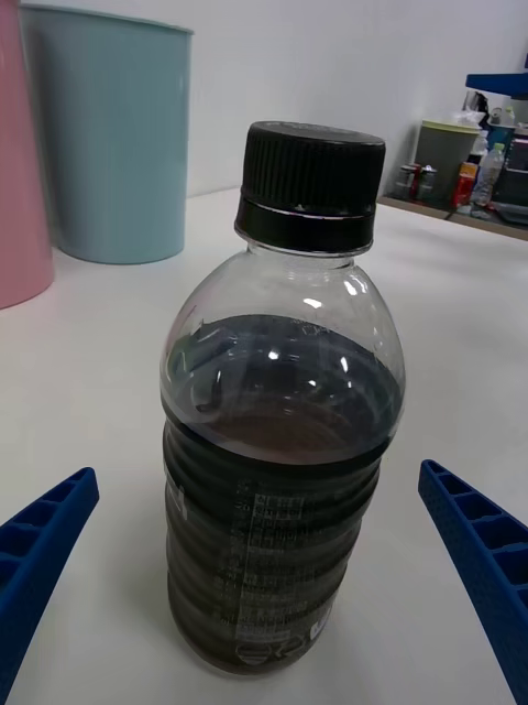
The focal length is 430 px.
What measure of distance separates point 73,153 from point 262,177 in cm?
40.9

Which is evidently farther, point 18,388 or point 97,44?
point 97,44

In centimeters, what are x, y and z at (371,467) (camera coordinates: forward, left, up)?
(11.4, -2.9, -3.0)

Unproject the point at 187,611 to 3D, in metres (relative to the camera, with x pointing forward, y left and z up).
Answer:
(0.153, 0.027, -0.092)

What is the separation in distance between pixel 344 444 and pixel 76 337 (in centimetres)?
30.4

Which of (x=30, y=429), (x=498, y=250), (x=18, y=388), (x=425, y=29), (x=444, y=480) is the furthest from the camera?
(x=425, y=29)

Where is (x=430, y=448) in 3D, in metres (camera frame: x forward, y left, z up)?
(0.280, -0.109, -0.061)

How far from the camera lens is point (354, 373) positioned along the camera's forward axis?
10.1 centimetres

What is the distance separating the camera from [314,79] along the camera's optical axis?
89.4 centimetres

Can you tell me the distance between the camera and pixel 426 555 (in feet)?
0.700

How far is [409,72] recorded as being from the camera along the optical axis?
1259 millimetres

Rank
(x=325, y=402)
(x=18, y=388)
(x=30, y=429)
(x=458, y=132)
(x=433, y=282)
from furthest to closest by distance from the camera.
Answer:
(x=458, y=132) → (x=433, y=282) → (x=18, y=388) → (x=30, y=429) → (x=325, y=402)

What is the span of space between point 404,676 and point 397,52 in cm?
138.3

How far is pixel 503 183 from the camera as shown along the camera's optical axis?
149.9cm

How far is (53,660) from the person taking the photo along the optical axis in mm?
159

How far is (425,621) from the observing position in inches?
7.33

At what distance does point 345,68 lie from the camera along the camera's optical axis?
38.49 inches

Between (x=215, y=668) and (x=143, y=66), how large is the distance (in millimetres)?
451

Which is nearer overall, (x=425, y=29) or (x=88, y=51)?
(x=88, y=51)

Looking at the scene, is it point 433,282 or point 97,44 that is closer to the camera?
point 97,44

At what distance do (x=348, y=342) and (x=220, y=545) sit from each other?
0.066 m

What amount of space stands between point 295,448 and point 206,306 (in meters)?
0.040

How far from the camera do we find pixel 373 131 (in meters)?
1.231
